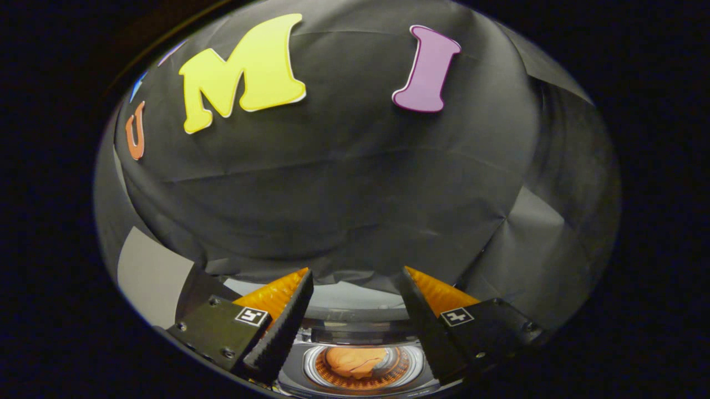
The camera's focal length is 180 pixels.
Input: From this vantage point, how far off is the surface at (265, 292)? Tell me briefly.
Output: Approximately 3.8 inches.
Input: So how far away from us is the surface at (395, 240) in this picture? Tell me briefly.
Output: The camera is 26.3 inches from the surface at (395, 240).
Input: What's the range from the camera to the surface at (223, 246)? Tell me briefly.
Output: That's 25.6 inches.
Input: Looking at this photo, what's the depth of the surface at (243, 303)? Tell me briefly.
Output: 2.9 inches.
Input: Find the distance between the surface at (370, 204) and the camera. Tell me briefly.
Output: Depth: 21.4 inches.
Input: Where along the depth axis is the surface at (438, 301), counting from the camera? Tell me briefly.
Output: It's 3.5 inches away.
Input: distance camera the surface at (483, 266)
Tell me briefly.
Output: That's 19.2 inches.
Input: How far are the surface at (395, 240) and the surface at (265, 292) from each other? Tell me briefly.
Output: approx 24.2 inches
